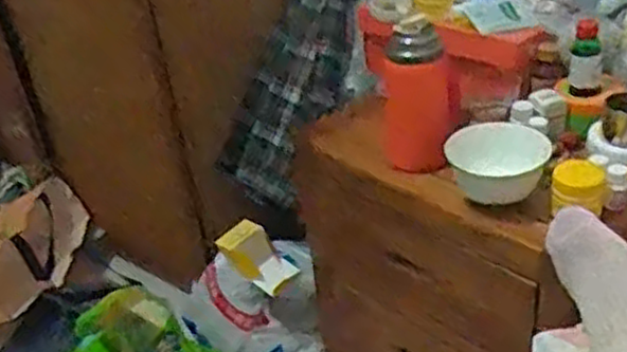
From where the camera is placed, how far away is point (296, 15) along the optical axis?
135.6 centimetres

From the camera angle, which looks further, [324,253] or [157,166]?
[157,166]

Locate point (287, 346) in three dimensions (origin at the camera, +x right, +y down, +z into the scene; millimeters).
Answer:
(-45, 304, 1406)

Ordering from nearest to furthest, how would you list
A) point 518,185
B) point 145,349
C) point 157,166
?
point 518,185, point 145,349, point 157,166

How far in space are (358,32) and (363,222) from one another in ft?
1.047

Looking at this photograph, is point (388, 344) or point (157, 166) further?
point (157, 166)

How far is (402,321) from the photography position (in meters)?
1.360

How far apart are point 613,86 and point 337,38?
490 mm

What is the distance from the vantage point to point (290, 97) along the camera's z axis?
1411mm

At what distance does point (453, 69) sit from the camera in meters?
1.144

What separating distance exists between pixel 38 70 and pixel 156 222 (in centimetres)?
51.2

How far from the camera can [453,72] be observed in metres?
1.145

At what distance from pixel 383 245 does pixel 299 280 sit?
0.555ft

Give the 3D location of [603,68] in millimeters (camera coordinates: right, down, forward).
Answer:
(392, -145, 1077)

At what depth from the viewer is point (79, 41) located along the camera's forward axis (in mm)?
1481

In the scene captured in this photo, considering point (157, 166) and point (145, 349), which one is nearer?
point (145, 349)

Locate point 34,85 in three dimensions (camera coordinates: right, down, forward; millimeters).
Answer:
(-549, -176, 1641)

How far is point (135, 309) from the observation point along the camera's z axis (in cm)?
125.1

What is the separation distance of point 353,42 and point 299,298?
0.450 metres

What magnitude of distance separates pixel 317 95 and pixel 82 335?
1.820ft

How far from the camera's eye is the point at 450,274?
1.289 metres

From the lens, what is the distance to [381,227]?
51.72 inches

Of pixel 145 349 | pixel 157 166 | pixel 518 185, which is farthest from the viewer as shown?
pixel 157 166
